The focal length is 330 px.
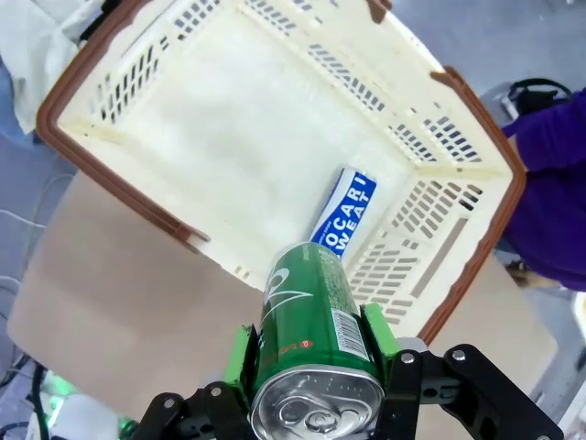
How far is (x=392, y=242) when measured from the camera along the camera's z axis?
1.389 feet

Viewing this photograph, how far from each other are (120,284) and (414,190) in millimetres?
429

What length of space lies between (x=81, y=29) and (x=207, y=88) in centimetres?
48.5

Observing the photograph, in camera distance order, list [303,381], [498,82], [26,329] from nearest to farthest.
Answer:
1. [303,381]
2. [26,329]
3. [498,82]

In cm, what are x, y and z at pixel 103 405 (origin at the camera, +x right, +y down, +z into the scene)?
(-31.8, 27.4, 42.6)

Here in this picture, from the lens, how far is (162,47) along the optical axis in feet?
0.91

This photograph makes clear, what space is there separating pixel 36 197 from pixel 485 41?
2.19 meters

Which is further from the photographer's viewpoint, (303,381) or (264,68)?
(264,68)

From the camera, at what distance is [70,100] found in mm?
182

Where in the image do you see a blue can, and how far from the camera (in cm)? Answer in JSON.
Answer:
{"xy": [343, 214], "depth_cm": 41.9}

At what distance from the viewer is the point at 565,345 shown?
81.54 inches

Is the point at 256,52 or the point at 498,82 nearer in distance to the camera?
the point at 256,52

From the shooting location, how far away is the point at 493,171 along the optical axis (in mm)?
325

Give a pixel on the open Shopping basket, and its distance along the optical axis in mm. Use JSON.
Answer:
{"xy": [230, 137], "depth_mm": 397}

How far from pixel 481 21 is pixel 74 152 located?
73.32 inches

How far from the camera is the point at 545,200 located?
0.47 m

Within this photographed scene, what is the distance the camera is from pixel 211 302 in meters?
0.44

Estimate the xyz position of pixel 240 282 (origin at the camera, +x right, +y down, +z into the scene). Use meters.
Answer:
(-0.081, 0.062, 0.445)

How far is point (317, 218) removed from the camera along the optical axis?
17.69 inches
